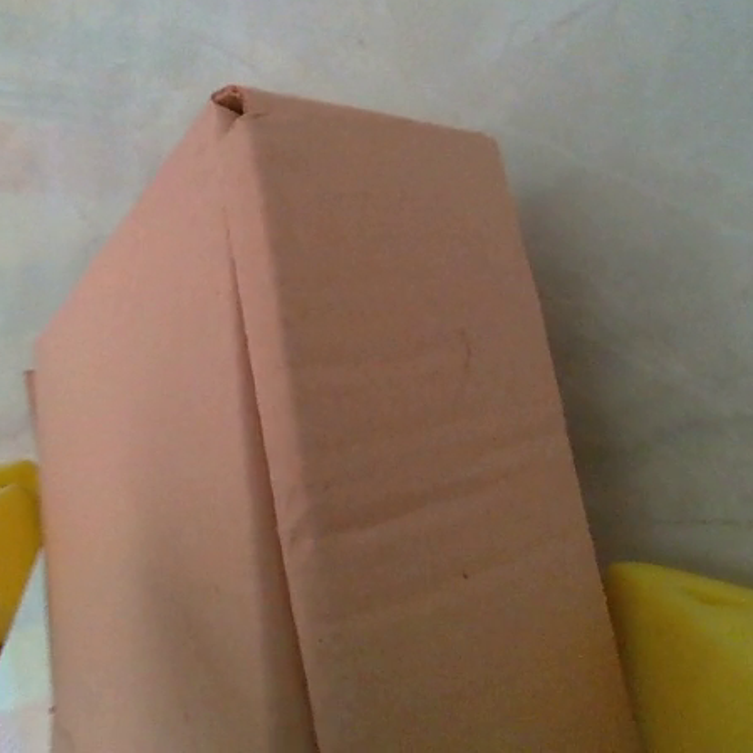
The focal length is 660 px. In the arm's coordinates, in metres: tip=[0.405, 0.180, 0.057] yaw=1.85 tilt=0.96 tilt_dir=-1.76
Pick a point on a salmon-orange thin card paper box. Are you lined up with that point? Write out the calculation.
Salmon-orange thin card paper box: pixel (317, 539)
Going straight down, the gripper lands at: (292, 601)
Gap right in the picture ≈ 0.022 m
Gap up in the picture ≈ 0.019 m
Picture right, in the arm's axes = (cos(yaw), sin(yaw)) = (cos(1.85), sin(1.85)) = (-0.276, 0.961)
Picture up, in the arm's axes = (-sin(yaw), cos(yaw)) = (-0.961, -0.276)
Move = gap right × picture right + gap up × picture up = 0.022 × (-0.276, 0.961) + 0.019 × (-0.961, -0.276) = (-0.024, 0.016) m
New position = tip + move = (0.405, 0.180) + (-0.024, 0.016) = (0.381, 0.196) m
Length of the move = √((-0.024)² + 0.016²) = 0.029 m
Lined up (within 0.02 m)? 0.029 ≥ 0.02, so no
